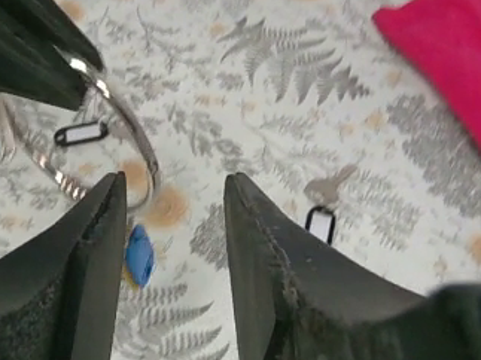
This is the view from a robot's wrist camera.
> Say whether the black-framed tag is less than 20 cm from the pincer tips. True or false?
False
